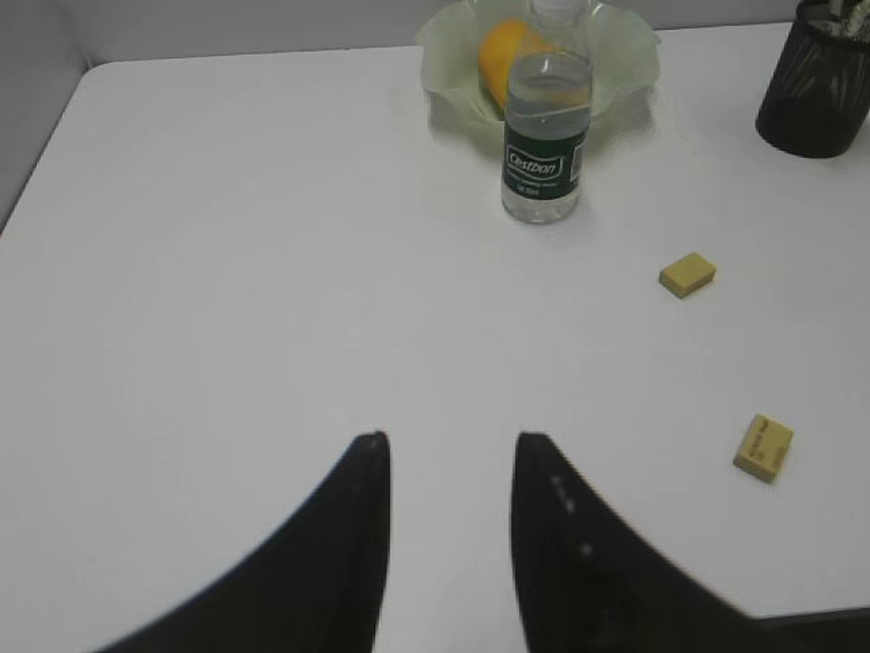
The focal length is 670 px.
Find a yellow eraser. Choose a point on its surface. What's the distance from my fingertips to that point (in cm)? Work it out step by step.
Where the fingertips would meet: at (447, 477), depth ≈ 12.0 cm
Yellow eraser: at (759, 456), depth ≈ 36.2 cm
Ahead = object depth - fingertip depth = 36.2 - 12.0 = 24.2 cm
Right of the fingertips ≈ 17.2 cm
Down from the fingertips ≈ 5.1 cm
Distance = √(ahead² + right² + down²) = √(24.2² + 17.2² + 5.1²) = 30.1 cm
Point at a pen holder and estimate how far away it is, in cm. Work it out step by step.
Location: (817, 101)
Edges: (797, 154), (841, 37)
Apparent size = √((841 - 797)² + (154 - 37)²) = 125 px
Real size ≈ 9.5 cm
Distance from the camera = focal length · real size / apparent size = 670 · 9.5 / 125 = 50.9 cm
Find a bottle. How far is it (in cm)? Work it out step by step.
Location: (548, 109)
Edges: (506, 109), (590, 113)
Apparent size = √((590 - 506)² + (113 - 109)²) = 84 px
Real size ≈ 5.6 cm
Distance from the camera = focal length · real size / apparent size = 670 · 5.6 / 84 = 44.7 cm
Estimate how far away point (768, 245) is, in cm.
48.5
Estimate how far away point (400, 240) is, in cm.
49.8
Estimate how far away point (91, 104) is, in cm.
62.8
